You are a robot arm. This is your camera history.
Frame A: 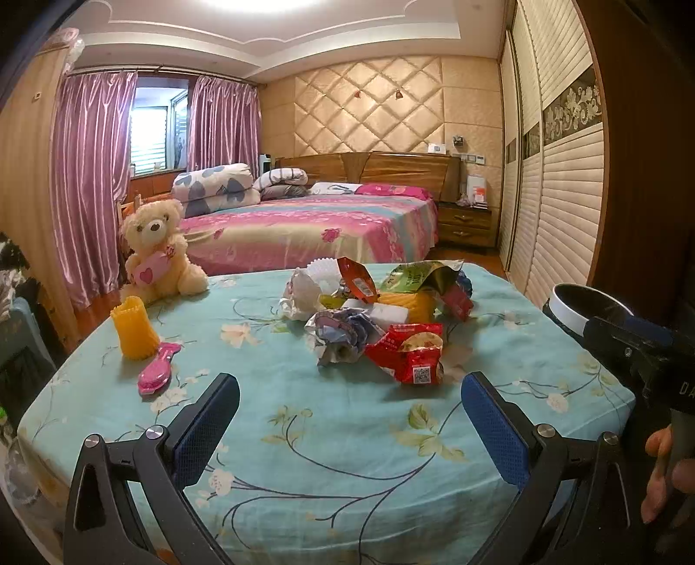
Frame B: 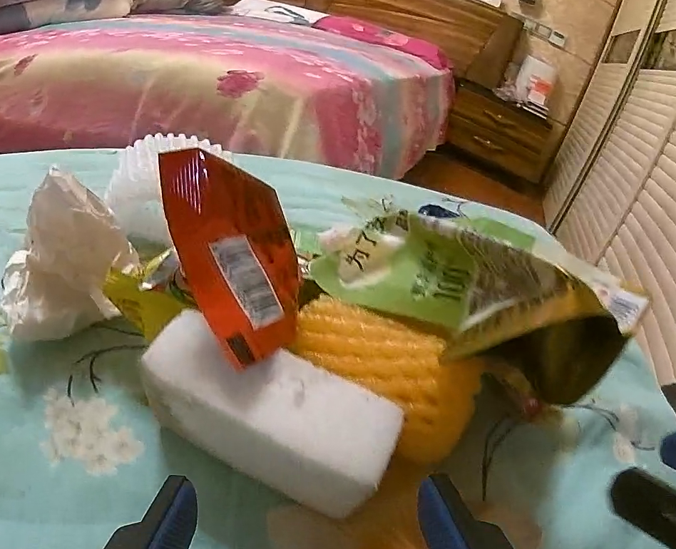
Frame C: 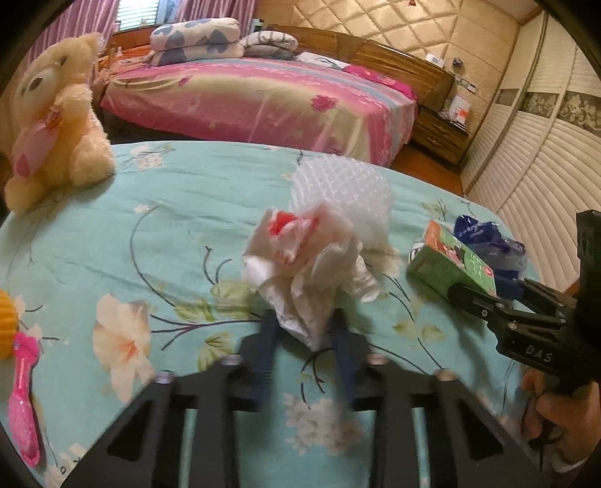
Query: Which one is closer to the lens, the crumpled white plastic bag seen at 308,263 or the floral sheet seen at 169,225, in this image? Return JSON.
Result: {"answer": "crumpled white plastic bag"}
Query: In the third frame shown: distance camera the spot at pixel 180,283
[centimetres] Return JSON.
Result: {"answer_cm": 12.6}
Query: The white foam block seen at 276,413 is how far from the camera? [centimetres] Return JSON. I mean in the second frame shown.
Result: {"answer_cm": 12.2}
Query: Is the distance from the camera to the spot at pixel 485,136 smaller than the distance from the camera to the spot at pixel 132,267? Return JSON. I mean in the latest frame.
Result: {"answer": false}
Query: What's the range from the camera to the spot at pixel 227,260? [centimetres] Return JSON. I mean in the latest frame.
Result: {"answer_cm": 14.4}
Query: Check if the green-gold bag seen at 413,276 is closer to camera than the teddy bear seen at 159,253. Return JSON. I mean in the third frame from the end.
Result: {"answer": true}
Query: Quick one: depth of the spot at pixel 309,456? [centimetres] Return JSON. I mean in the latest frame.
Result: {"answer_cm": 8.2}
